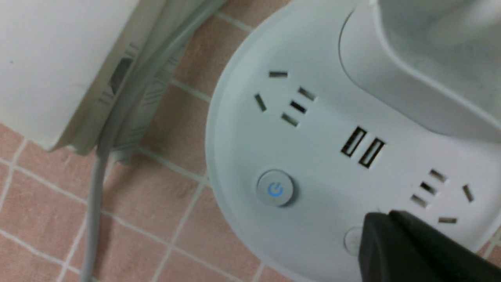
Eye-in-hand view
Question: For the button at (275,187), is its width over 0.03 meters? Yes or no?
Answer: No

